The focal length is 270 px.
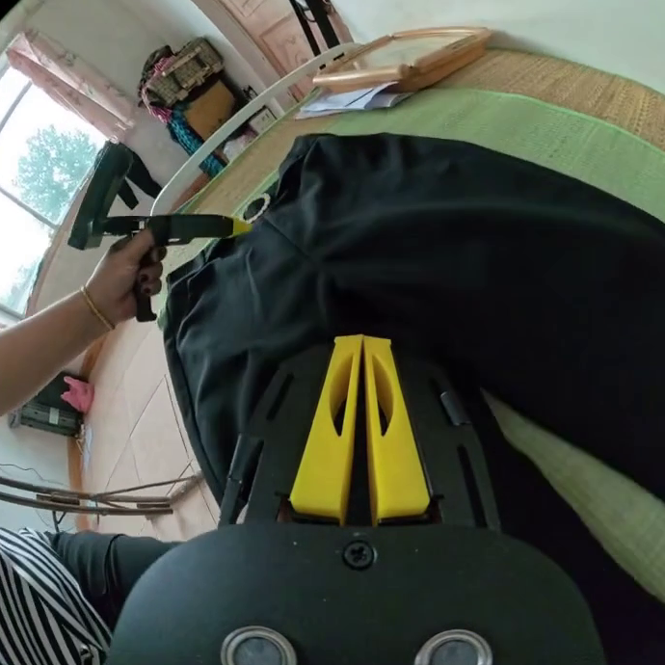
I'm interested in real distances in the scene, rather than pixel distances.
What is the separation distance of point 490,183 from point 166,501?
188.0cm

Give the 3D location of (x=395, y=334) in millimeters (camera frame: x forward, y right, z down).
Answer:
(247, 58, 2)

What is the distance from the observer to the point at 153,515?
3.648 ft

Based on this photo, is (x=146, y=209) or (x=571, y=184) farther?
(x=146, y=209)

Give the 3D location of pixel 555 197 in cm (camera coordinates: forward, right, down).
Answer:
(22.4, 25.1, -16.3)

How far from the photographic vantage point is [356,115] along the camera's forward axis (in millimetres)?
527

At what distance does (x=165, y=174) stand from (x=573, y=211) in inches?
142.95

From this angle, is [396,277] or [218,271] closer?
[396,277]

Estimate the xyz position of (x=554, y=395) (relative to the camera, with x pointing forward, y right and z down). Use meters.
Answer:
(0.173, 0.183, 0.051)

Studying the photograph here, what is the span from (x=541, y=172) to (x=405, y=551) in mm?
405

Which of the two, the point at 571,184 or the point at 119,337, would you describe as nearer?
the point at 571,184

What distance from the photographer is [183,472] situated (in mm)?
1296

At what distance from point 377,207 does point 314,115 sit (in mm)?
543

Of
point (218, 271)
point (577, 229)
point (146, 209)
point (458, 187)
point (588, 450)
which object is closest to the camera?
point (588, 450)

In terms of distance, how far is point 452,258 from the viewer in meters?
0.255

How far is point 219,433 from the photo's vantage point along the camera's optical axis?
1.036ft

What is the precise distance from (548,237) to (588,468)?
22.3 cm

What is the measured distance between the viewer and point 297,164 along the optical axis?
1.488 feet

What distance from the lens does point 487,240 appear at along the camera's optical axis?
24.3cm

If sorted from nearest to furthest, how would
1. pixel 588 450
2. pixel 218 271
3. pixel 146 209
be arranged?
pixel 588 450 < pixel 218 271 < pixel 146 209

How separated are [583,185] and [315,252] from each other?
356mm

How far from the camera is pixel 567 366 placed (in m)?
0.174

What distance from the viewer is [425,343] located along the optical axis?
0.768ft
